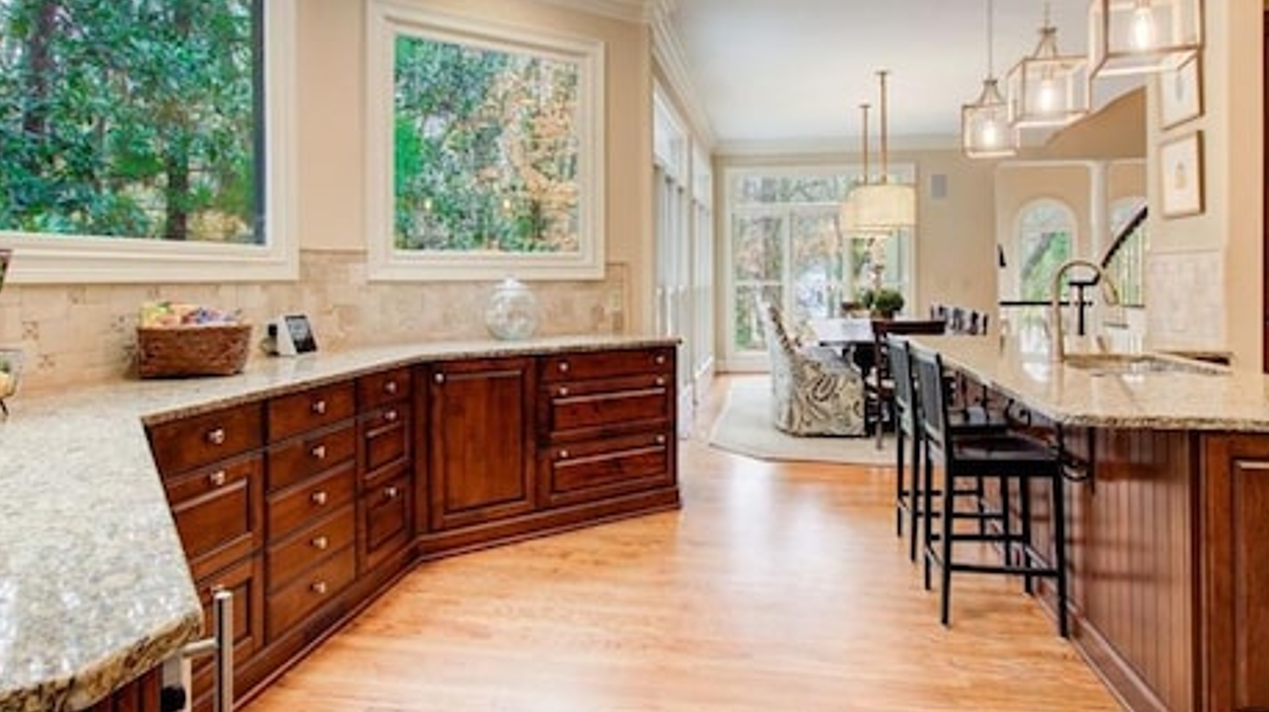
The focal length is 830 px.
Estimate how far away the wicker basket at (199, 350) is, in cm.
272.1
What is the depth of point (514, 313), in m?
4.277
